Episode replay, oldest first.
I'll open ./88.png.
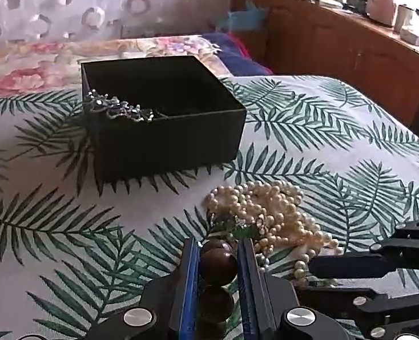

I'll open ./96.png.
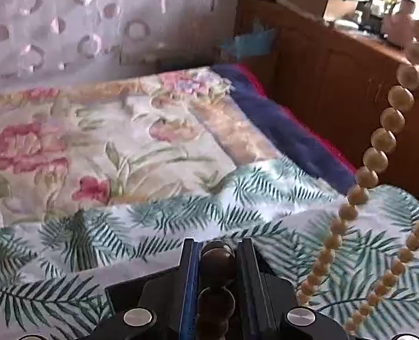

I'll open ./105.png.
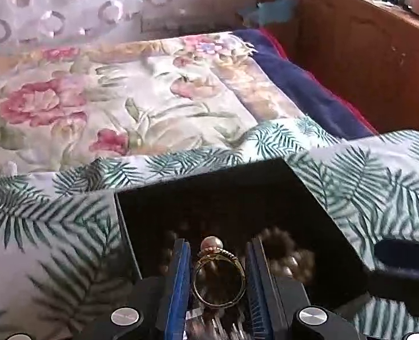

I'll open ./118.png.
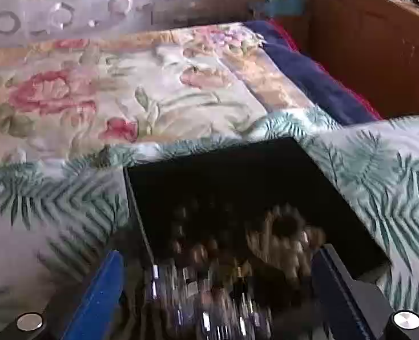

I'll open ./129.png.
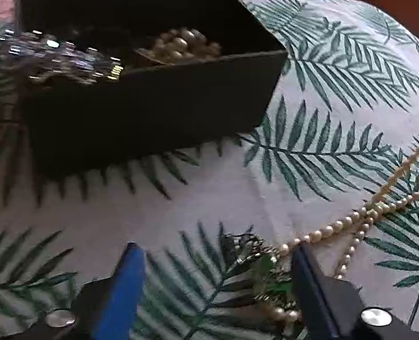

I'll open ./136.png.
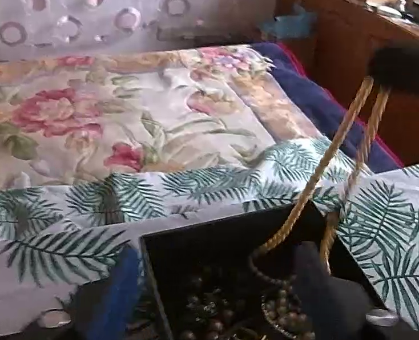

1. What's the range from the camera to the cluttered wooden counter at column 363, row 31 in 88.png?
The camera is 138.1 cm from the cluttered wooden counter at column 363, row 31 in 88.png.
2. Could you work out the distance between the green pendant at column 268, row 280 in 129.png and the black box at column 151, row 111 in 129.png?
Roughly 9.0 cm in a straight line.
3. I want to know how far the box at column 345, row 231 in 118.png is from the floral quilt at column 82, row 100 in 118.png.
Roughly 83.1 cm.
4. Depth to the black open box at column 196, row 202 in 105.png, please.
About 24.7 cm from the camera.
